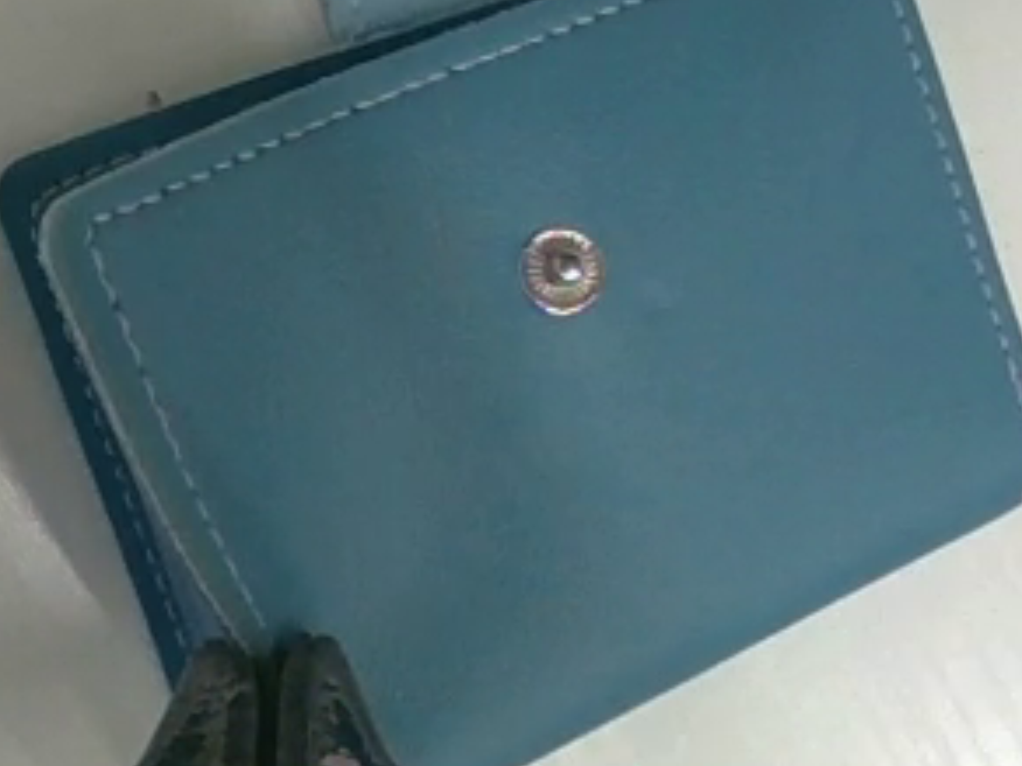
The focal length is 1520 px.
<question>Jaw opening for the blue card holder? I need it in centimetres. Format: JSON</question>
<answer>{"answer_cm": 10.1}</answer>
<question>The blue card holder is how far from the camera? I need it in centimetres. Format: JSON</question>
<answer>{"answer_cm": 15.3}</answer>
